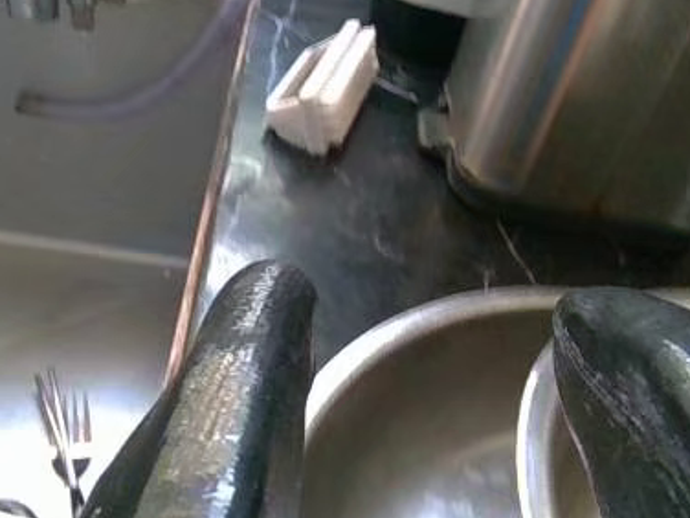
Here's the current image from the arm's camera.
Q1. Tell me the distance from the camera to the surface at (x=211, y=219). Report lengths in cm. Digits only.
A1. 26.6

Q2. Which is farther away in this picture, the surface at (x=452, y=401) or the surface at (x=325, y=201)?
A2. surface at (x=325, y=201)

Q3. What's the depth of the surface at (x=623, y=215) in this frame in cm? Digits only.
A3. 29.7

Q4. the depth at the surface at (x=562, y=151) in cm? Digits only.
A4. 28.4

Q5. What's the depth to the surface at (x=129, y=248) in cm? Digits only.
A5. 56.7

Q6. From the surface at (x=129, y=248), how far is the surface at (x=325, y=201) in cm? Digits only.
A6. 32.7

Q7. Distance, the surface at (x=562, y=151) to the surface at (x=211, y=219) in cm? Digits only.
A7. 13.7

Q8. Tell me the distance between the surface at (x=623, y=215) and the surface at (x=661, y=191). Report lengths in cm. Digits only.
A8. 1.7

